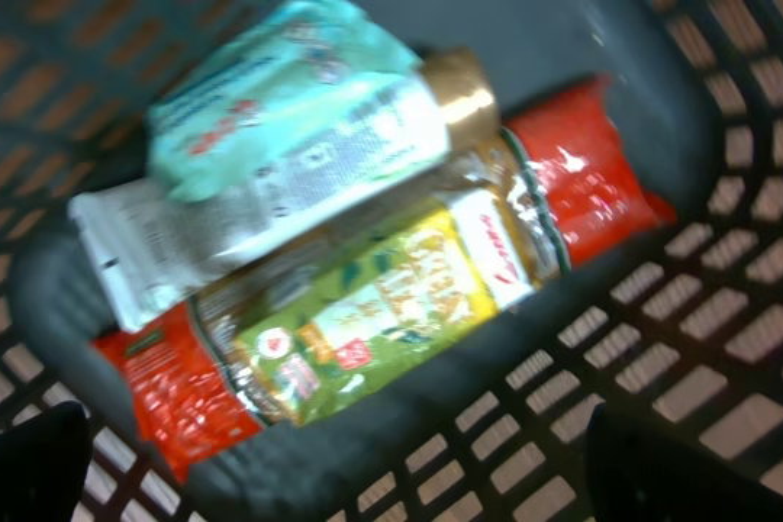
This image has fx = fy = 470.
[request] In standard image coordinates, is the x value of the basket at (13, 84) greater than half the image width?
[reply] no
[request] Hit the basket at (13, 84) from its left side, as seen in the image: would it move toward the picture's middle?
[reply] yes
